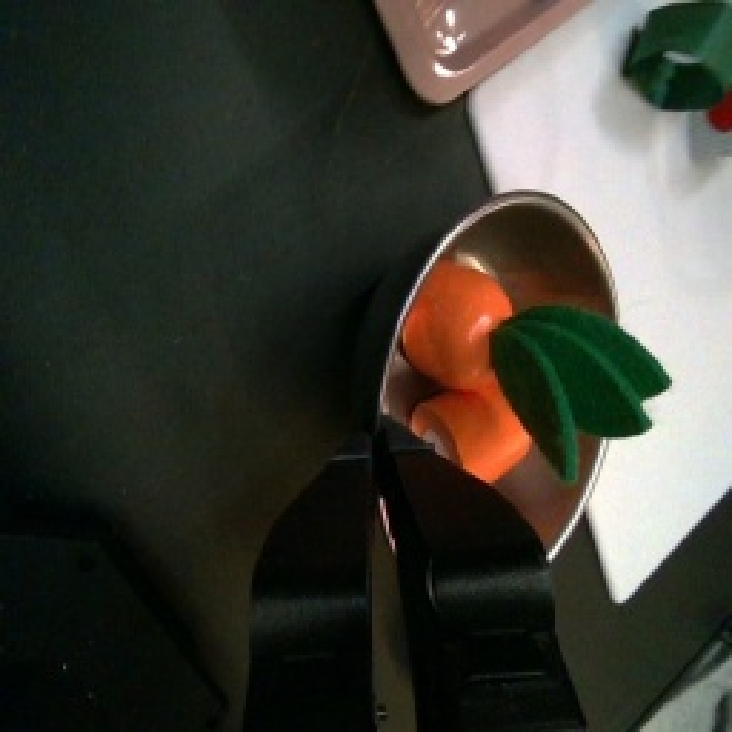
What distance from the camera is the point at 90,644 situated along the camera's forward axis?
189 millimetres

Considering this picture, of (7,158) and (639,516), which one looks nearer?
(7,158)

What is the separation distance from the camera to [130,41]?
0.176 m

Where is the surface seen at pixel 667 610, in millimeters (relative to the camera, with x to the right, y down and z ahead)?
(229, 138, 339)

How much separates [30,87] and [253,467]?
14.9 cm

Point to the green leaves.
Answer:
(510, 338)

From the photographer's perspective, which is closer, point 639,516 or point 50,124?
point 50,124

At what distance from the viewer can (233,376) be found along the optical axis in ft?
0.702

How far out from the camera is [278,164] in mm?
200

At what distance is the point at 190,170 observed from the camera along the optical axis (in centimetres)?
19.1

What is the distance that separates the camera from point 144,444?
0.209 metres

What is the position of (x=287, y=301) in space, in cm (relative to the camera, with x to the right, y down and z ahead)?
(-3.8, -2.4, 21.4)

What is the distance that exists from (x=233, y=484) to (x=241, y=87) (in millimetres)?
139

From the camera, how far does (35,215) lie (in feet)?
0.590

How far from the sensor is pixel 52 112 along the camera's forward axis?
174 millimetres

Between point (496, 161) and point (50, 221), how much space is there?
20.3 cm

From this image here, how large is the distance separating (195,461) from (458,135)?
0.176m
